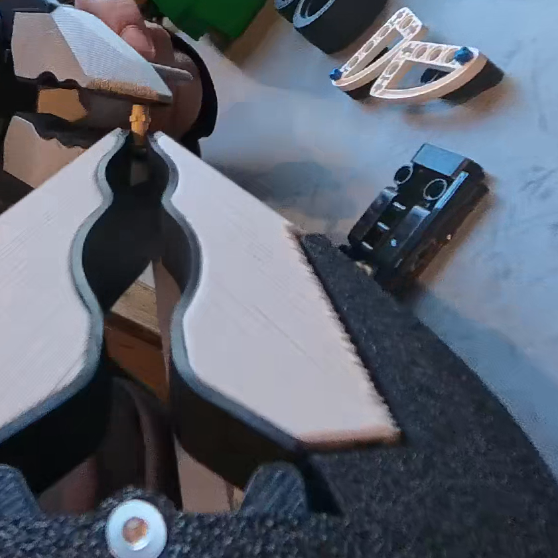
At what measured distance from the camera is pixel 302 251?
3.88 inches

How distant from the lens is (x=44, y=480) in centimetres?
7.1

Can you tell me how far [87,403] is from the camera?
0.070m

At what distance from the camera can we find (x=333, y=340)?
84 millimetres

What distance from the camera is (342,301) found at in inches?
3.57

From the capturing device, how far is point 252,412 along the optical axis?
72 millimetres

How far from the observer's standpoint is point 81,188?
0.102m

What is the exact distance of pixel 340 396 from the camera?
7.7 centimetres
